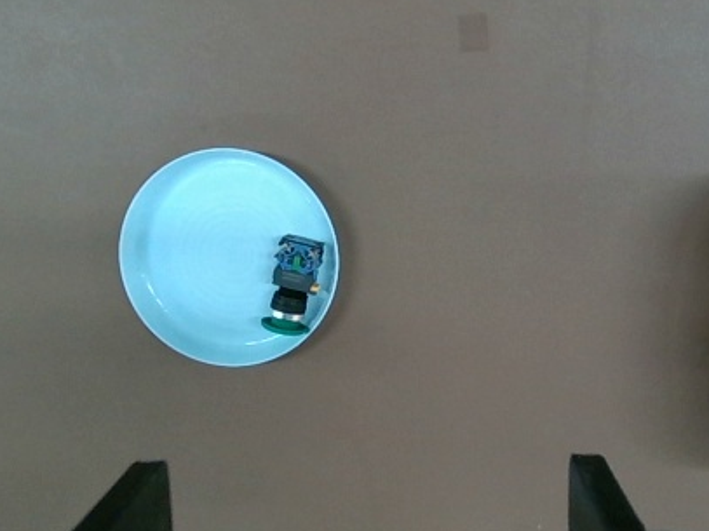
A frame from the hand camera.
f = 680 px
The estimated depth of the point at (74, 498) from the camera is 65.6 centimeters.
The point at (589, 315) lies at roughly 55.7 centimeters from the camera.
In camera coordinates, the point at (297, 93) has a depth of 55.1 centimeters.
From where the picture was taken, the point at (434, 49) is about 52.9 centimeters away.
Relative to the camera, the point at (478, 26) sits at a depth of 52.1 centimeters.
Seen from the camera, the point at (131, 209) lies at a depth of 56.8 centimeters.
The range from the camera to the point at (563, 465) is 58.8 centimeters.
